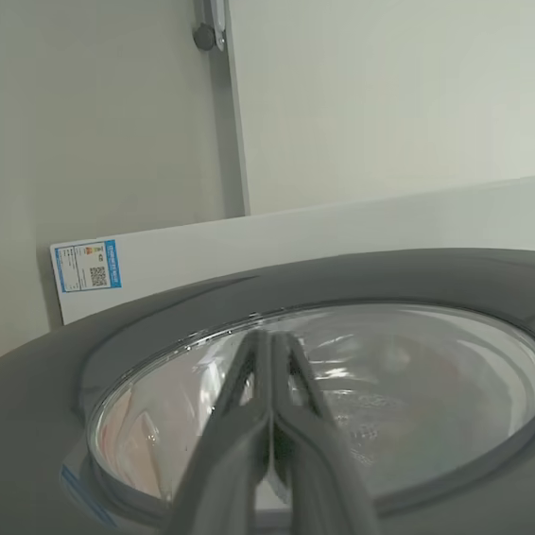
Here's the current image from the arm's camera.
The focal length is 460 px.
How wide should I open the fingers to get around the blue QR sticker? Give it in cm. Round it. About 6cm across.
